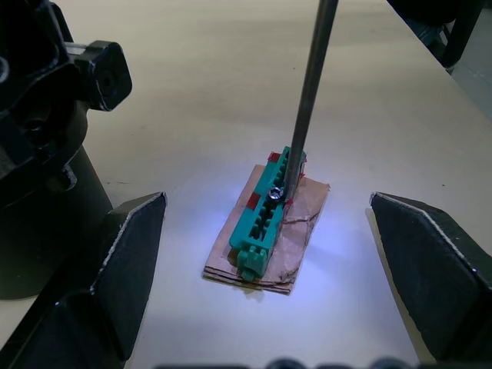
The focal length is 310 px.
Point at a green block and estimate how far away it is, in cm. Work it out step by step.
Location: (254, 237)
Edges: (246, 206), (282, 219)
Span in pixels = √((282 − 246)² + (219 − 206)²) = 38 px
True span ≈ 1.2 cm
Depth = focal length × true span ÷ span in pixels = 310 × 1.2 ÷ 38 = 9.8 cm
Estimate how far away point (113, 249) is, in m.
0.065
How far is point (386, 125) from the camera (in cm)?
14.5
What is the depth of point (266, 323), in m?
0.083
